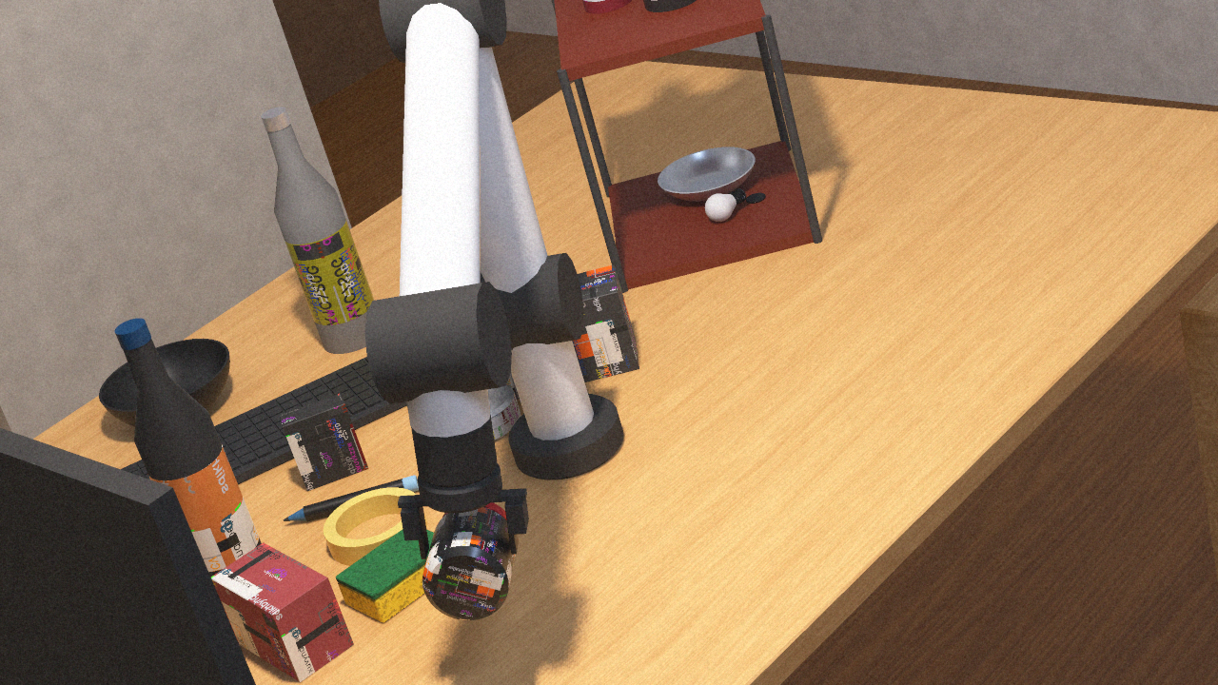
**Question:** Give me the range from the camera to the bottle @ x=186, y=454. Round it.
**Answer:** 2.0 meters

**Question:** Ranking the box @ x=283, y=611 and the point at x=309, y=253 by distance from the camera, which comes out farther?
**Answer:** The point at x=309, y=253

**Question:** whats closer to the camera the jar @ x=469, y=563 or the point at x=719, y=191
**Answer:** The jar @ x=469, y=563

